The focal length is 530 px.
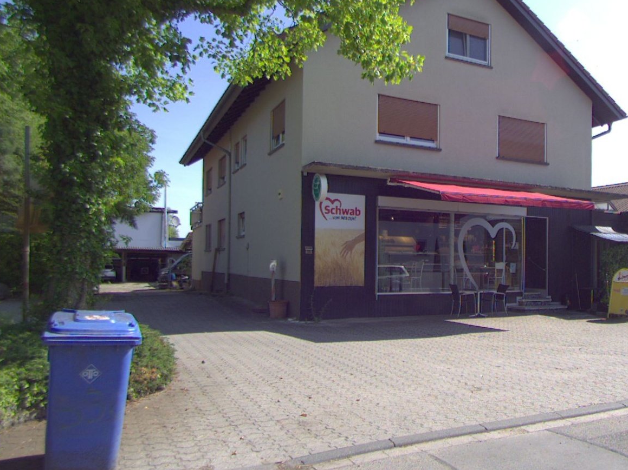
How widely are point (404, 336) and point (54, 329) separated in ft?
24.7

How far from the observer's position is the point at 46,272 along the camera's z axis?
7038 mm

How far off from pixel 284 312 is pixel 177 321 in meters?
2.65

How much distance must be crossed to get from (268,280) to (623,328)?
891cm

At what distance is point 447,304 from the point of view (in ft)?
47.9

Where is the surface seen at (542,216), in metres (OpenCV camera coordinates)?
(7.16, -0.57, 15.92)

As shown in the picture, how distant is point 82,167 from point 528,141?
13060mm

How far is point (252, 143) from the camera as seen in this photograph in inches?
714

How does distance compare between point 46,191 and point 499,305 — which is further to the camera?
point 499,305

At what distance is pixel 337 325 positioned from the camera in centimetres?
1183

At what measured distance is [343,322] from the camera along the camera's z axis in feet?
39.6

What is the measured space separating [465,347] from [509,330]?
2.34m

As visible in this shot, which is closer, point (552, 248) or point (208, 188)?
point (552, 248)

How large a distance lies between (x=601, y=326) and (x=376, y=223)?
741 centimetres

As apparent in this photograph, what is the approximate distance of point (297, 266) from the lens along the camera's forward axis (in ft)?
43.5

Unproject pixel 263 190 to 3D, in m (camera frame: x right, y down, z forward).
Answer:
(-1.49, -1.29, 16.64)

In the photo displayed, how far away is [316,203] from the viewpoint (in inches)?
528

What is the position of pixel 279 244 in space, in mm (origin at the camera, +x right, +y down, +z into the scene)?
(-891, 246, 14767)

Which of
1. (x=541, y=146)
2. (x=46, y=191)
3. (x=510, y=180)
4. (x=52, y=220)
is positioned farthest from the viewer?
(x=541, y=146)

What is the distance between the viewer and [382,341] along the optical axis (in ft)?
32.3

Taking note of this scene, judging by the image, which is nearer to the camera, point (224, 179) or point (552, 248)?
point (552, 248)

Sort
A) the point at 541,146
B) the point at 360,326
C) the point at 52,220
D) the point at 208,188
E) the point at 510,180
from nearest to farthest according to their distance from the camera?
the point at 52,220 < the point at 360,326 < the point at 510,180 < the point at 541,146 < the point at 208,188

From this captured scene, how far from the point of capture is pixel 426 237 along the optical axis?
20550 mm
